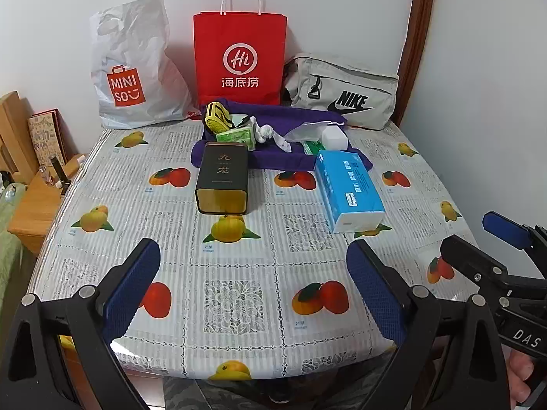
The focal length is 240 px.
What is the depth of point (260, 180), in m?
0.461
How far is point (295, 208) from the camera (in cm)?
41.6
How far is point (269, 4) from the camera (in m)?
0.554
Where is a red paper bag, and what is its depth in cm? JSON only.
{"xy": [240, 56], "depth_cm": 54.3}
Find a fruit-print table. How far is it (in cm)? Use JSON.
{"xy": [234, 255], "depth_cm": 33.8}
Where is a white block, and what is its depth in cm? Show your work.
Position in the image: (335, 137)
Endpoints: (320, 137), (347, 137)
Size in the image = 347 − 320 = 27 px
Physical size ≈ 6.0 cm
Depth = focal length × physical size / size in the image = 240 × 6.0 / 27 = 53.3 cm
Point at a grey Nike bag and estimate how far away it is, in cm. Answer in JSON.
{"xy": [339, 91], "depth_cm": 59.0}
